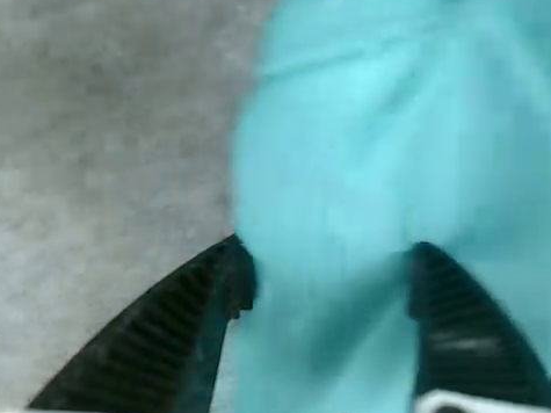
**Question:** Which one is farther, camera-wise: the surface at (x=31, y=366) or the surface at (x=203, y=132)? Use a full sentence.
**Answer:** Of the two, the surface at (x=31, y=366) and the surface at (x=203, y=132), the farther is the surface at (x=31, y=366).

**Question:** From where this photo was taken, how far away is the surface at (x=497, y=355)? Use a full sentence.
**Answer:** Along the camera's viewing axis, the surface at (x=497, y=355) is 8.8 centimetres out.

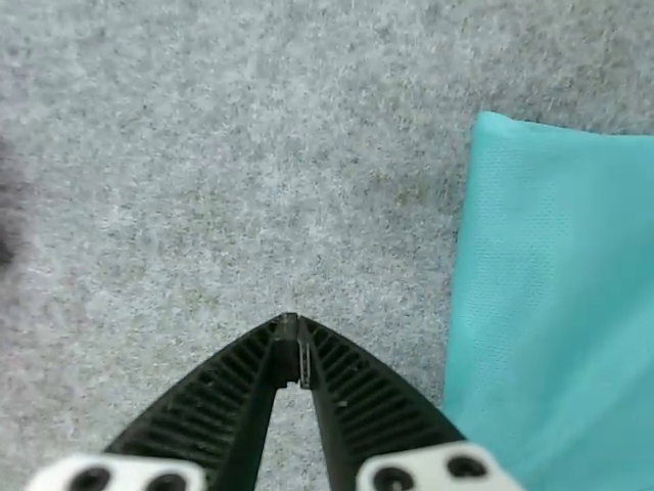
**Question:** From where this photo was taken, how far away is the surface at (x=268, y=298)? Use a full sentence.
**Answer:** Along the camera's viewing axis, the surface at (x=268, y=298) is 17.7 centimetres out.

